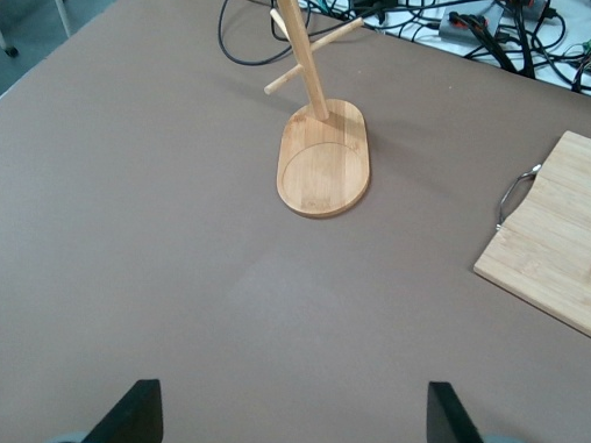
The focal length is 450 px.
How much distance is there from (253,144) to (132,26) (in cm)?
50.3

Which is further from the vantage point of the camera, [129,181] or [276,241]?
[129,181]

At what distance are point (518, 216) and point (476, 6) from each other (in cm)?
39.7

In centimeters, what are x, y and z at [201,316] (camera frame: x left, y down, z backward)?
(12.3, 12.6, -59.8)

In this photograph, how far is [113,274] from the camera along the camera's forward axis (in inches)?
26.46

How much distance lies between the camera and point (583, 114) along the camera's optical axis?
60.3 centimetres

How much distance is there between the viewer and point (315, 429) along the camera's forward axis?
488 mm

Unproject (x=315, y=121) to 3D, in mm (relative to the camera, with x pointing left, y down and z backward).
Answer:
(-33, -157, -713)

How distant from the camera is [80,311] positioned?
25.70 inches

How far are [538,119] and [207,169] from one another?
500 millimetres

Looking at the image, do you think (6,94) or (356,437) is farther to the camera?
(6,94)

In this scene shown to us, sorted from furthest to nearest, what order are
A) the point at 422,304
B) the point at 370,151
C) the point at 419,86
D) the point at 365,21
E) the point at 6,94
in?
the point at 6,94, the point at 365,21, the point at 419,86, the point at 370,151, the point at 422,304

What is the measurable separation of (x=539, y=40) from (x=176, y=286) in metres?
0.672

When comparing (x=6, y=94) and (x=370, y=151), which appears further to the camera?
(x=6, y=94)

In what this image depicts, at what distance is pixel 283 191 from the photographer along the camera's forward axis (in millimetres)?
660

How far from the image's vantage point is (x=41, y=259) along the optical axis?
724 mm

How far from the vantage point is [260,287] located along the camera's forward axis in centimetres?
59.9

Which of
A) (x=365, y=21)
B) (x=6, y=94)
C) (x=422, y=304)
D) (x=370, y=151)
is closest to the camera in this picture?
(x=422, y=304)

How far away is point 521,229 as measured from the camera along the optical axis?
52.6cm

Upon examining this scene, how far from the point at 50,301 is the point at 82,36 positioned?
66.0 cm

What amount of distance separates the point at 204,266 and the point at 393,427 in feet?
1.075

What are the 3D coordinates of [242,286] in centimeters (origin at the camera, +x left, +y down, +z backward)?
(7.0, 8.7, -60.5)

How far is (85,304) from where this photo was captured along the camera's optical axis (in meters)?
0.657
